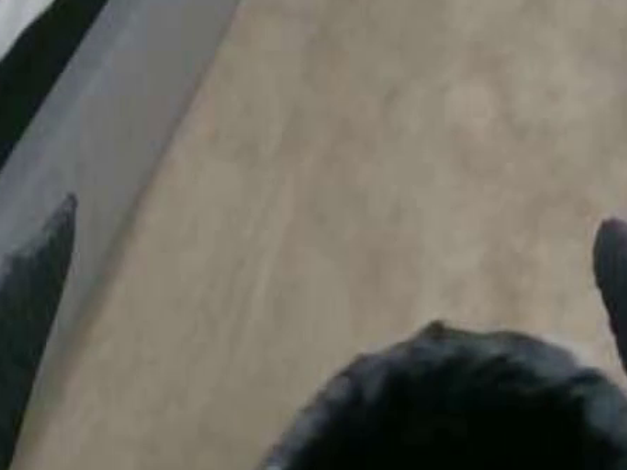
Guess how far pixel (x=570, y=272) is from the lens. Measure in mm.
The range from the camera to pixel (x=570, y=272) is 793 mm.
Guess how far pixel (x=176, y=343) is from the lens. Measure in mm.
The range from the camera to pixel (x=176, y=343) is 709 mm.
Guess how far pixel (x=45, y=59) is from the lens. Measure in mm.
The range from the camera to pixel (x=45, y=59) is 583 mm.
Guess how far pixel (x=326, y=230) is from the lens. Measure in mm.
The range from the camera to pixel (x=326, y=230) is 807 mm.
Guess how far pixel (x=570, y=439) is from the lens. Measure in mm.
The range from the camera to pixel (x=570, y=439) is 383 mm.
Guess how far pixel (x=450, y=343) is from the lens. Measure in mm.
The range from the camera to pixel (x=450, y=343) is 389 mm.
